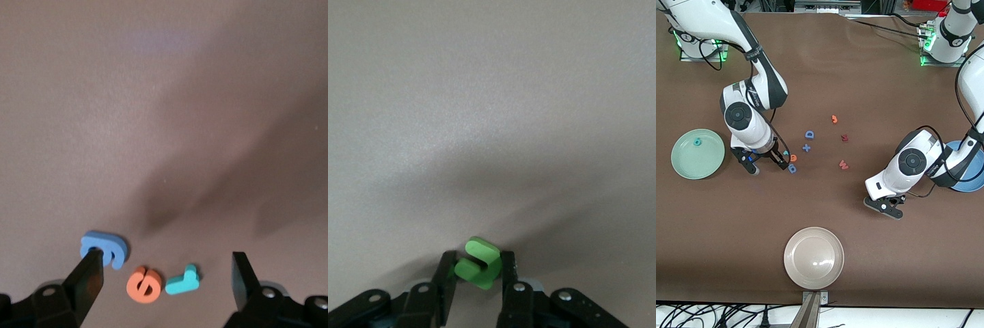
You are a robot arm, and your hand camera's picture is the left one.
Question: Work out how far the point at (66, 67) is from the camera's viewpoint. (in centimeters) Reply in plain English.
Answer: Somewhere near 17.4 cm.

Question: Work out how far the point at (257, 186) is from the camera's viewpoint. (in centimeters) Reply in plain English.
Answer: Somewhere near 17.4 cm.

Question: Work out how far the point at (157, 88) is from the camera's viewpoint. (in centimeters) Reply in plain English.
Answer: Somewhere near 16.9 cm.

